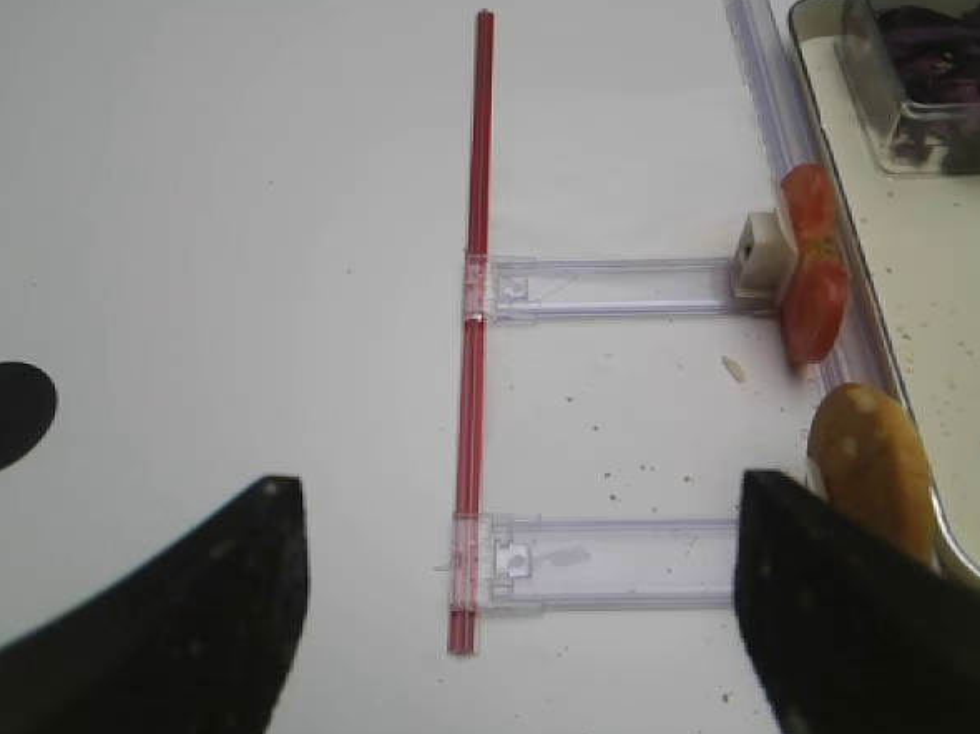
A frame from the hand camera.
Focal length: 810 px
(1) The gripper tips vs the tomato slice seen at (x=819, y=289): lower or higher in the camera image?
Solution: lower
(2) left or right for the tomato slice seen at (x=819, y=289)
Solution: right
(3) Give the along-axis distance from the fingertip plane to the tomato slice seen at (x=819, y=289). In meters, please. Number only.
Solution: 0.226
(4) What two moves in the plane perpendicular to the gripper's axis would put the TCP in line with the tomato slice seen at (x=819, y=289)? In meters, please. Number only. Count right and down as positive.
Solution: [0.129, 0.035]
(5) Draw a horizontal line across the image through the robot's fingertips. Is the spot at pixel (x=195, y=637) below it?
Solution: yes
